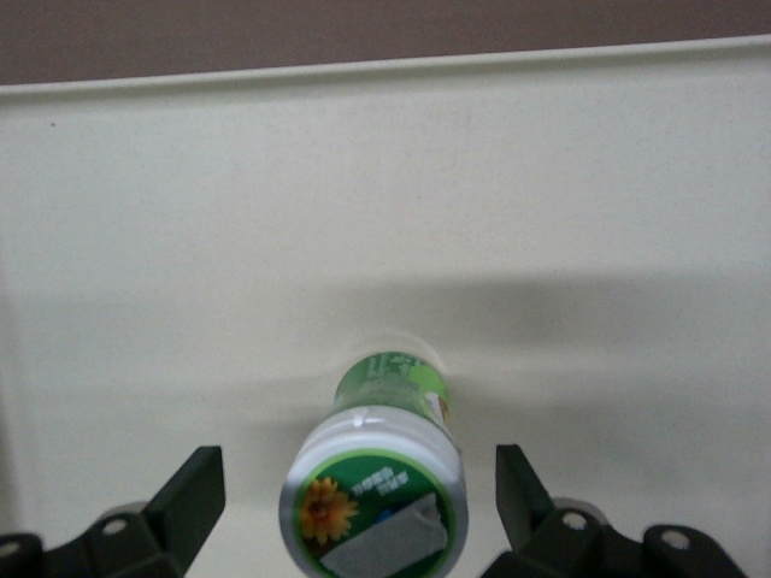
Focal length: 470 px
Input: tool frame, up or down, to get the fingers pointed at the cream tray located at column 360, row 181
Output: up
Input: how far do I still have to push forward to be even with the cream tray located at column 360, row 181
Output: 5.6 cm
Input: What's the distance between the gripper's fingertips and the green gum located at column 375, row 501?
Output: 2.8 cm
